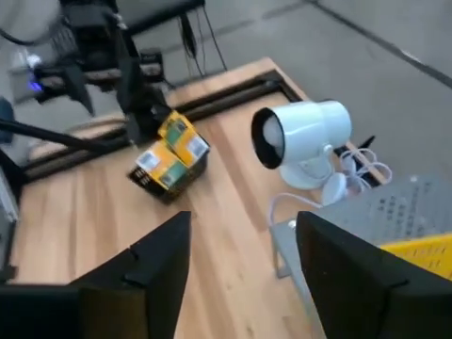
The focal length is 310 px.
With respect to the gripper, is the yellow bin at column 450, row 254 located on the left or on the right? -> Right.
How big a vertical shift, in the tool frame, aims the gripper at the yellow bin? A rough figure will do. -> Down 12 cm.
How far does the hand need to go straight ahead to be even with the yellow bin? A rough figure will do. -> Approximately 15 cm.
